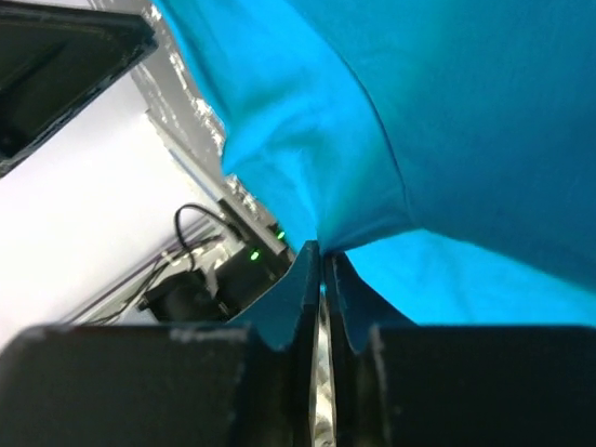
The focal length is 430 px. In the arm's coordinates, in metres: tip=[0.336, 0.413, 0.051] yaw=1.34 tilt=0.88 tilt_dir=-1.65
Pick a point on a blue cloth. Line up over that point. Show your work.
Blue cloth: at (439, 100)
Going straight down, the gripper lands at: (369, 211)
Gap right in the picture: about 0.009 m
Gap up in the picture: about 0.055 m
Picture right, in the arm's axes = (cos(yaw), sin(yaw)) = (cos(1.34), sin(1.34)) = (0.229, 0.973)
Picture up, in the arm's axes = (-sin(yaw), cos(yaw)) = (-0.973, 0.229)
Move = gap right * picture right + gap up * picture up = 0.009 * (0.229, 0.973) + 0.055 * (-0.973, 0.229) = (-0.051, 0.021) m
Goal = tip + move = (0.336, 0.413) + (-0.051, 0.021) = (0.285, 0.434) m
Distance to move = sqrt((-0.051)^2 + 0.021^2) = 0.055 m
Already lined up (within 0.02 m)? 0.055 >= 0.02, so no
